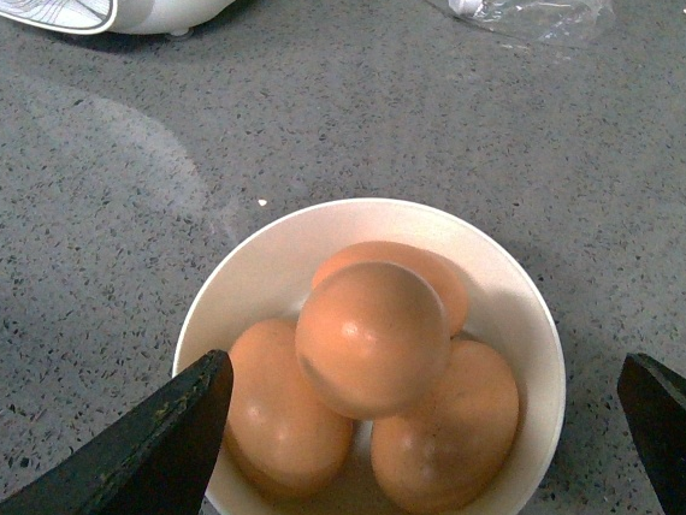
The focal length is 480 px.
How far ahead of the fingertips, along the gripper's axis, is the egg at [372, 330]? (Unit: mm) That'd be 13 mm.
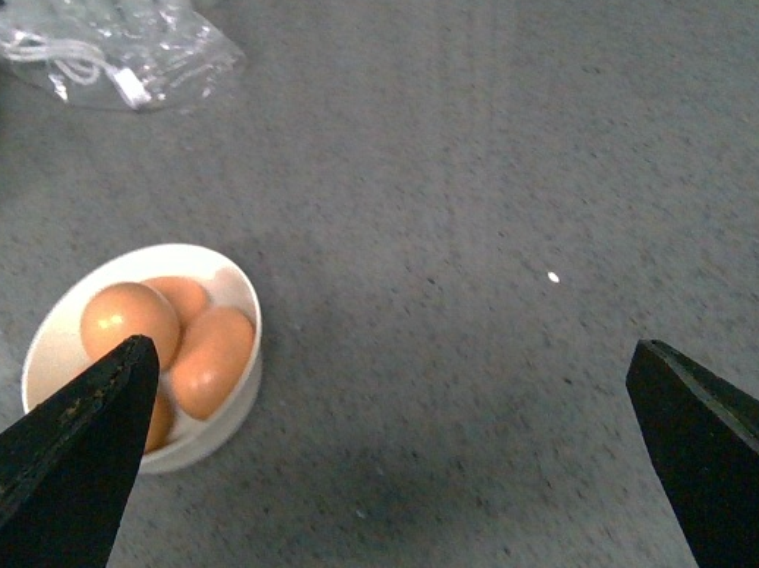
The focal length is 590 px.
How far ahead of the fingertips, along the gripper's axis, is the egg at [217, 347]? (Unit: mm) That'd be 133 mm.
